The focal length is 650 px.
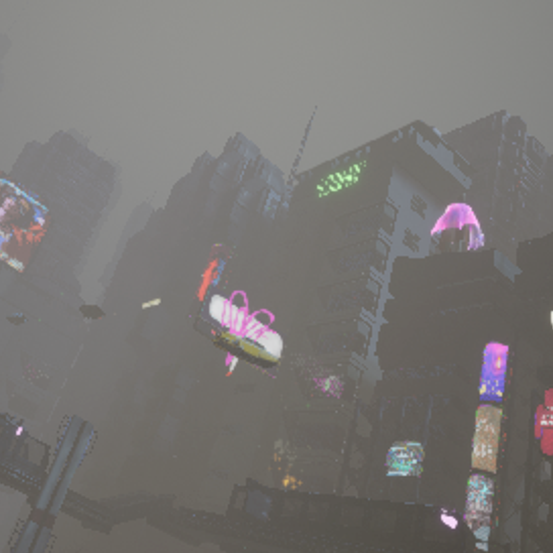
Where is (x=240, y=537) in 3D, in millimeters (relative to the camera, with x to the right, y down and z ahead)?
(-3681, 21421, 56381)

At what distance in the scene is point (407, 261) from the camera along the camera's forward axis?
75.3 metres

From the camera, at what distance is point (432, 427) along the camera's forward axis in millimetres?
63679

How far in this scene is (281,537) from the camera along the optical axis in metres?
53.0

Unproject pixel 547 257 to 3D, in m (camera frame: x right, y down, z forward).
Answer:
(22.54, -2.11, 62.93)

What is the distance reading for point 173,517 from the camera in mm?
62985

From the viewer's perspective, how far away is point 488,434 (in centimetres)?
6566

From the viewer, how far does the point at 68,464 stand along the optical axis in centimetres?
5485

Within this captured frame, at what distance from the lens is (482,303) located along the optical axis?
220 feet

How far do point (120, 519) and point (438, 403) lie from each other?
30.0m

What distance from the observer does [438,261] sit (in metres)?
72.0

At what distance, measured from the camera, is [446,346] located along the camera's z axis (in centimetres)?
6567

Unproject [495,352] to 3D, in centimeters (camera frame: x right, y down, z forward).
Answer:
(1901, 661, 6632)
